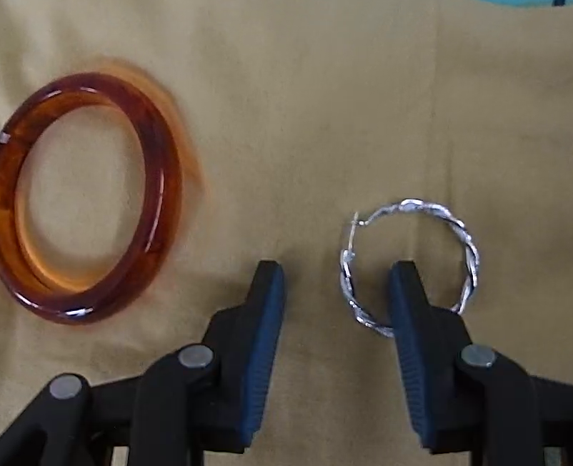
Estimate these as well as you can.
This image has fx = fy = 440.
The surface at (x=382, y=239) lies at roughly 115 mm from the camera.
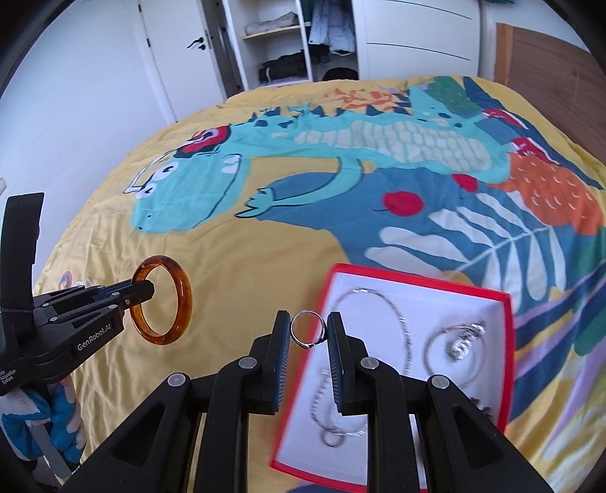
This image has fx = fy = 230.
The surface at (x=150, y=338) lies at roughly 162 mm from the camera.
